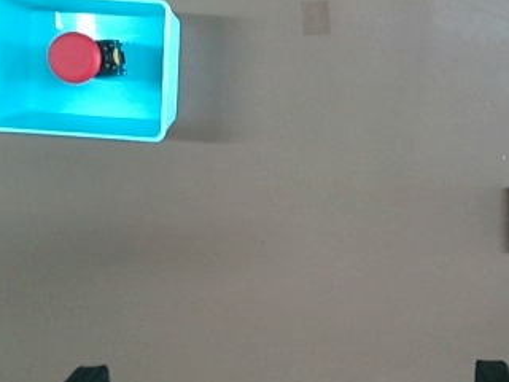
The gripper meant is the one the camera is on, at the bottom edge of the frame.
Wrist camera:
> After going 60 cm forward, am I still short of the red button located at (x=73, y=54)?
No.
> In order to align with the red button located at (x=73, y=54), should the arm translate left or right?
Left.
